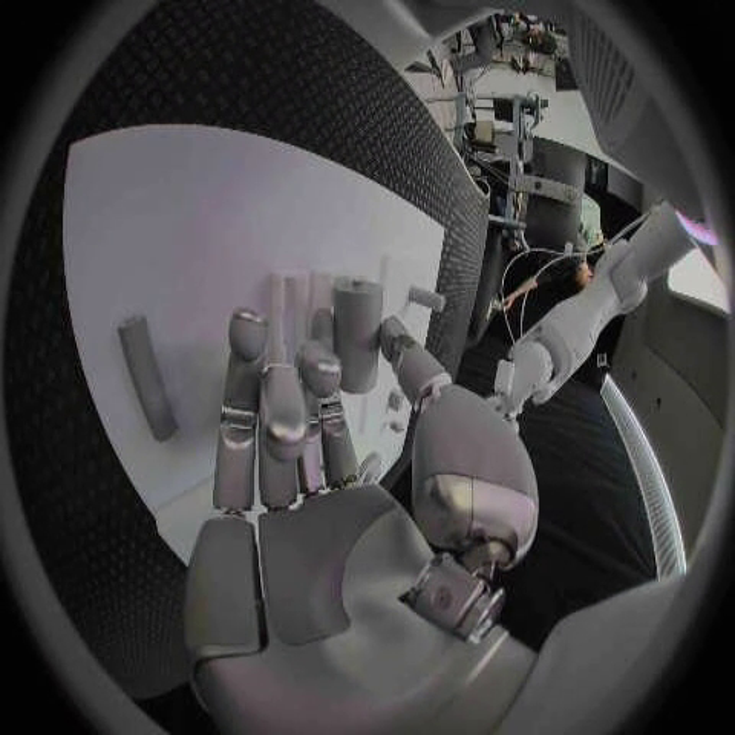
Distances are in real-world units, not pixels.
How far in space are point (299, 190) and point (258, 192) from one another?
0.090 ft

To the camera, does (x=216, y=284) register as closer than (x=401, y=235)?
Yes

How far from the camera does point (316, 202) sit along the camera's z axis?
118 mm

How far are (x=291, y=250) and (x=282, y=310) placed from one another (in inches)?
1.24

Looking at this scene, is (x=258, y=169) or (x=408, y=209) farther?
(x=408, y=209)

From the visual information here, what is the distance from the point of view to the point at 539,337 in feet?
0.990

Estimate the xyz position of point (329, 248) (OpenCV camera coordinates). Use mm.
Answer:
(-23, -68, 138)

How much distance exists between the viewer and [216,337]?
0.097 m

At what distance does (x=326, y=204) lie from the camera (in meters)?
0.123

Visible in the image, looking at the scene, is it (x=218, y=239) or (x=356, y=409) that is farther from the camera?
(x=356, y=409)

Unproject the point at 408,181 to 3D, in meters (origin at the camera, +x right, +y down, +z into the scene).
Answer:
(0.049, -0.159, 0.184)

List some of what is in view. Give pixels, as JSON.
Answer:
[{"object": "slim grey bar", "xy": [140, 375]}]

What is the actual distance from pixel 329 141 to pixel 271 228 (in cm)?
6.7

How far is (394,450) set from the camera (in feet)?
1.290

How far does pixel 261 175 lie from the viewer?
0.086 metres

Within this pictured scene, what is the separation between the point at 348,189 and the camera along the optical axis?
0.432 feet

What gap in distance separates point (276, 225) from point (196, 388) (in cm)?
8.8

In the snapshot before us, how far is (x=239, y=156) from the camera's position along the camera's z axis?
0.242 ft
